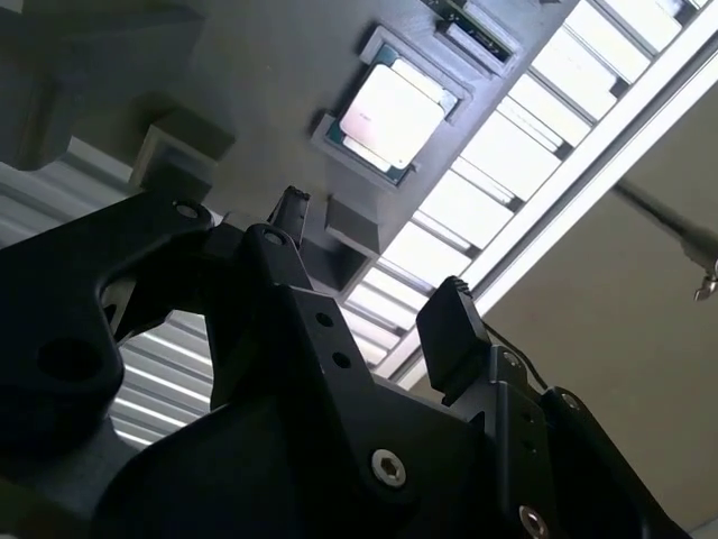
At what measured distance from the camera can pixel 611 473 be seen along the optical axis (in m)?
0.09

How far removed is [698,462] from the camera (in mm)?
1773

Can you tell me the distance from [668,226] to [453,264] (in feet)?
1.00

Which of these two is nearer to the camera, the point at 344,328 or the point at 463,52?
the point at 344,328

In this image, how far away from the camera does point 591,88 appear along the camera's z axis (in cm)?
23.5

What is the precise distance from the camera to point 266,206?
261mm

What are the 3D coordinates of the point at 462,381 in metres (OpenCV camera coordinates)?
(0.028, 0.030, 0.120)

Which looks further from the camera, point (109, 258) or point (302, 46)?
point (302, 46)

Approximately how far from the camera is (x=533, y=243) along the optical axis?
283 mm

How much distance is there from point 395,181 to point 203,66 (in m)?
0.11

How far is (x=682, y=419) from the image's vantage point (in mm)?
1616

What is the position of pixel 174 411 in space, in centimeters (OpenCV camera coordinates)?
(-15.1, 11.8, 36.4)

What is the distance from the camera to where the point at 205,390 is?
35.1 centimetres

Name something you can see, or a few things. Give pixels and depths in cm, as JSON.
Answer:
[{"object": "cpu", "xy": [390, 113], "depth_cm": 22.0}]

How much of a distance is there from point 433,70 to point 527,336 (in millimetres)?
1308

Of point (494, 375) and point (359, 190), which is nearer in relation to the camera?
point (494, 375)

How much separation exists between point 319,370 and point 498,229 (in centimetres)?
23.0

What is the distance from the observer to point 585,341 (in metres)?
1.40
